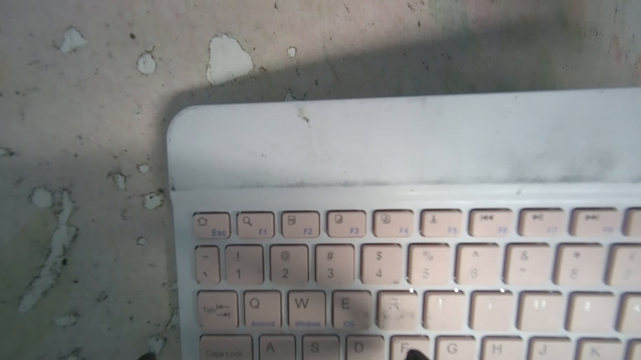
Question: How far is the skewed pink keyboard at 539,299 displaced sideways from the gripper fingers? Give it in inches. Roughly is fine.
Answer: right: 4 inches

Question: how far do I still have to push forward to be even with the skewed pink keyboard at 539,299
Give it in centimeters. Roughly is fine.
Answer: 1 centimeter

